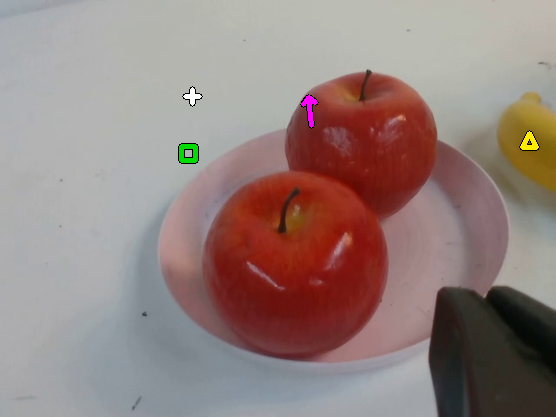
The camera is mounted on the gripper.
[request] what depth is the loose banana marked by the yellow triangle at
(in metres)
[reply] ~0.306 metres
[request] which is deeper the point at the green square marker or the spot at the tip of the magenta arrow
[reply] the point at the green square marker
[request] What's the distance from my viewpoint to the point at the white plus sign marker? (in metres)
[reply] ~0.446 metres
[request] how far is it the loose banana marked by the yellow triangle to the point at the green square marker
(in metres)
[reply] ~0.224 metres
